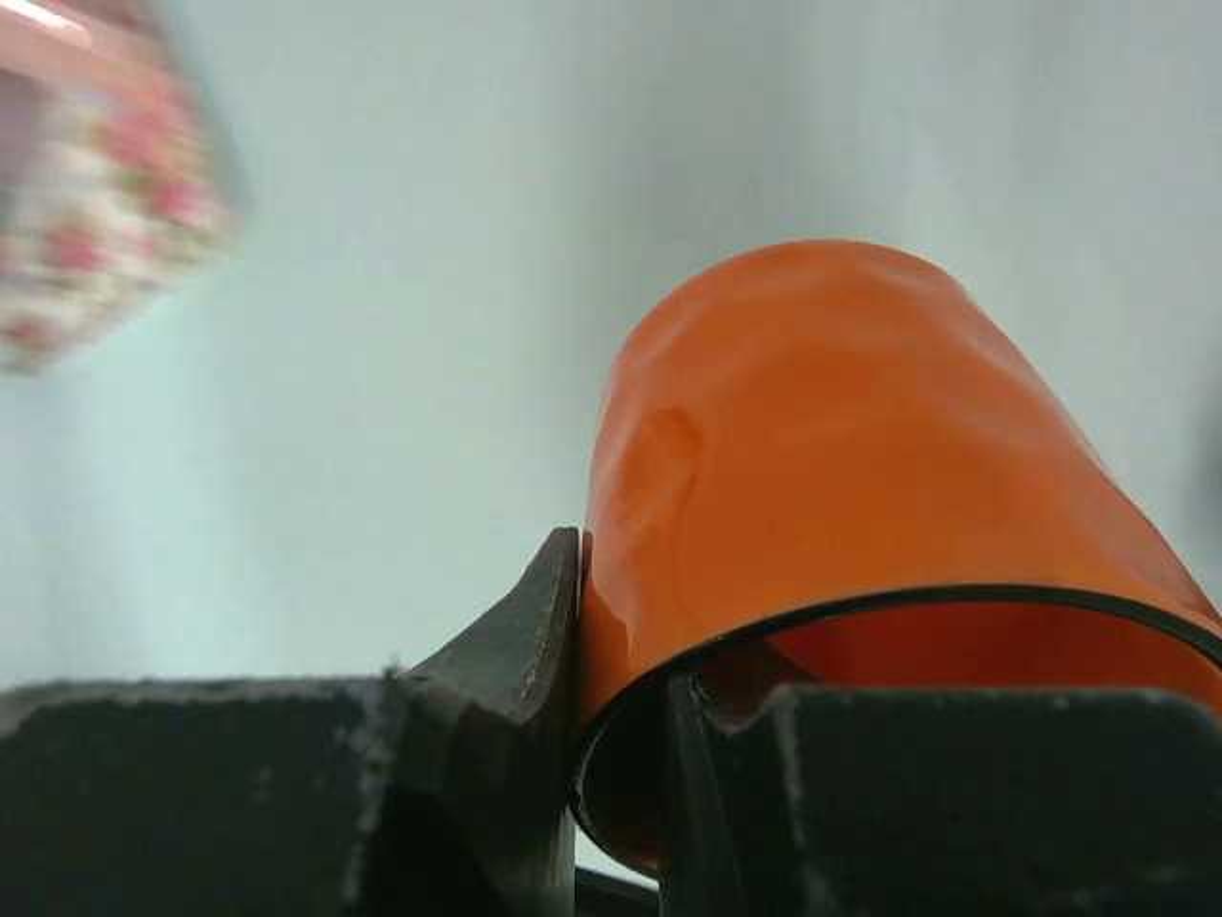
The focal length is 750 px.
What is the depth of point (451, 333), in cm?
35.1
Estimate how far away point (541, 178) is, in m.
0.322
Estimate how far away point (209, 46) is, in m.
0.373
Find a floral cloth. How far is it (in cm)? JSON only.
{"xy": [117, 209], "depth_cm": 41.5}
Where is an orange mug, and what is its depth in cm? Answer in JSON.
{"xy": [842, 482], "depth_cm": 8.5}
